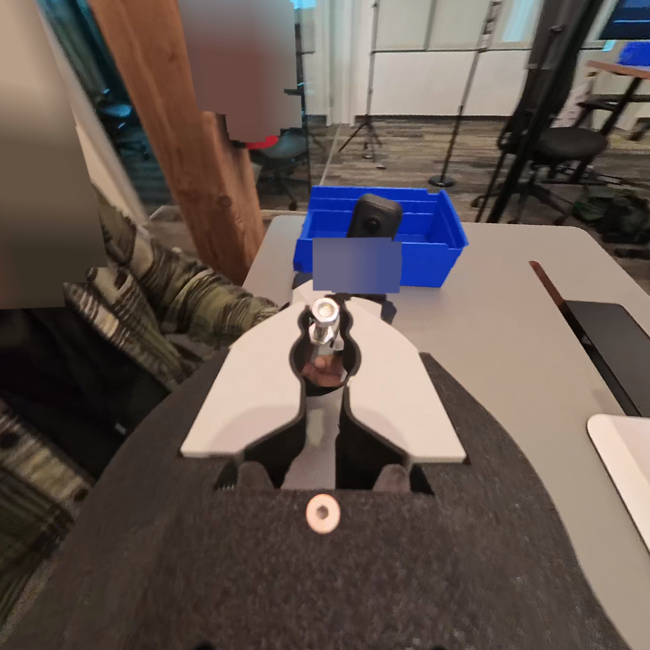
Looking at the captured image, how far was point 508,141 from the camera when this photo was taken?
5.806 feet

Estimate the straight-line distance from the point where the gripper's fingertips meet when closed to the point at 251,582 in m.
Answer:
0.114

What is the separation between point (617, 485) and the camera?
30.1cm

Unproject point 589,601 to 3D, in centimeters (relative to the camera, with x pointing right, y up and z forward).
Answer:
(4.2, -4.4, 4.3)

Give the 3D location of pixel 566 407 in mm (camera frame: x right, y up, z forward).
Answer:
(322, -111, 364)

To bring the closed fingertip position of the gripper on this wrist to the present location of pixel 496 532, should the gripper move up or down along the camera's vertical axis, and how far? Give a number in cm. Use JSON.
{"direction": "down", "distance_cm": 4.8}

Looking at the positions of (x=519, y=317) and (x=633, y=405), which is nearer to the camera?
(x=633, y=405)

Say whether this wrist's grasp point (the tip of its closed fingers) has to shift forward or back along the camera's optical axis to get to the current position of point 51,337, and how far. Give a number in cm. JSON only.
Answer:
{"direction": "forward", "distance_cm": 9.8}

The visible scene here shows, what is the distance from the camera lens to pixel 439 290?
521mm

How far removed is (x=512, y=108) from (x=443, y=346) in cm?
550.1

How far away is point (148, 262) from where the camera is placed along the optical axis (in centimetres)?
37.0

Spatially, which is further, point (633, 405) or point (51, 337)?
point (633, 405)

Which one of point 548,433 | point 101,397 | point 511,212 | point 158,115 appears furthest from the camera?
point 511,212

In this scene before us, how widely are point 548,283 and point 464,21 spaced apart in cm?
500.1

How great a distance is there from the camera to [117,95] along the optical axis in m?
3.087

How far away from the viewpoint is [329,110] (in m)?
4.045

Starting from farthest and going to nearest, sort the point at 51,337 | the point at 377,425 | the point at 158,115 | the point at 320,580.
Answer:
the point at 158,115 → the point at 51,337 → the point at 377,425 → the point at 320,580

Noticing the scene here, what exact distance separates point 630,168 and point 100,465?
464.3 centimetres

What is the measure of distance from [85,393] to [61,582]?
0.300m

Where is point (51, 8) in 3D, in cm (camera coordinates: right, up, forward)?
(-247.4, 286.9, 247.1)

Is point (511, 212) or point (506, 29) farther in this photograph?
point (506, 29)

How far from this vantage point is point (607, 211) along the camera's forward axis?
1.920 meters

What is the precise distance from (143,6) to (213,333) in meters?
0.596

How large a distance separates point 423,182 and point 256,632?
3189 mm

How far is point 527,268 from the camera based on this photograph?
0.561m

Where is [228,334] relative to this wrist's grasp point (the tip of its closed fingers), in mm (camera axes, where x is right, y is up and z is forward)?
(-136, -23, 241)

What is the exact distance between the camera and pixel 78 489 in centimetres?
25.2
